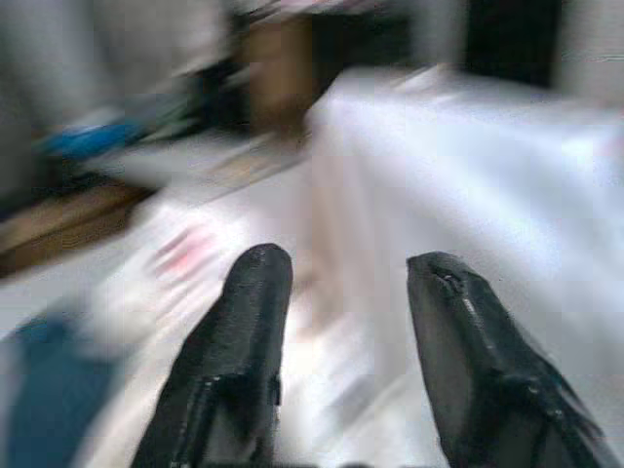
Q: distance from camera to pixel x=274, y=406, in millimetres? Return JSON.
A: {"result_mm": 73}
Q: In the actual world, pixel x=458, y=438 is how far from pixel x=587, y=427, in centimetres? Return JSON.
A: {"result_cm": 2.0}
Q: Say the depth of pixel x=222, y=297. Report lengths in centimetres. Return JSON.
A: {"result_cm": 7.4}
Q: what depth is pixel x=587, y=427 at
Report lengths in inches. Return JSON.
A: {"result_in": 2.3}
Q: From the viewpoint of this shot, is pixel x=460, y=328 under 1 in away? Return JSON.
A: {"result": false}
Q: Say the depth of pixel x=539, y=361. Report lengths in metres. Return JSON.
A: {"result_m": 0.061}
